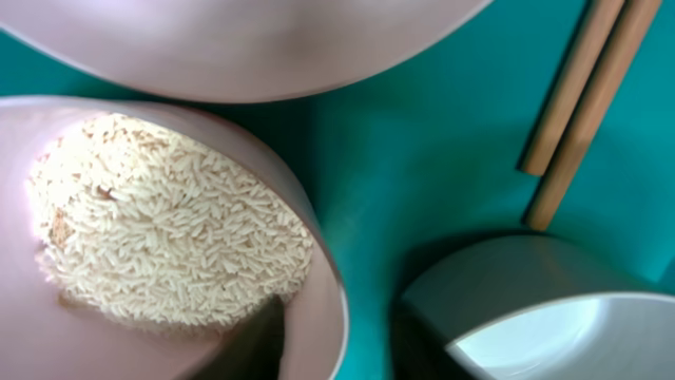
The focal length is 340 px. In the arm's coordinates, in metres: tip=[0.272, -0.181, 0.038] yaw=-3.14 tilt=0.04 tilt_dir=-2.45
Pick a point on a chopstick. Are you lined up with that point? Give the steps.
Chopstick: pixel (634, 22)
Where the gripper would land: (333, 230)
Gap right in the image ~ 0.089 m
Gap up in the image ~ 0.075 m
Image right, in the arm's axes = (cos(yaw), sin(yaw)) = (cos(-3.14), sin(-3.14)) = (-1.000, -0.002)
Image up, in the arm's axes = (-sin(yaw), cos(yaw)) = (0.002, -1.000)
Move = gap right * image right + gap up * image up = 0.089 * (-1.000, -0.002) + 0.075 * (0.002, -1.000) = (-0.089, -0.075) m
New position = tip + move = (0.272, -0.181) + (-0.089, -0.075) = (0.183, -0.256) m
Length of the move = sqrt((-0.089)**2 + (-0.075)**2) = 0.116 m
Lined up (within 0.02 m)? 0.116 >= 0.02, so no
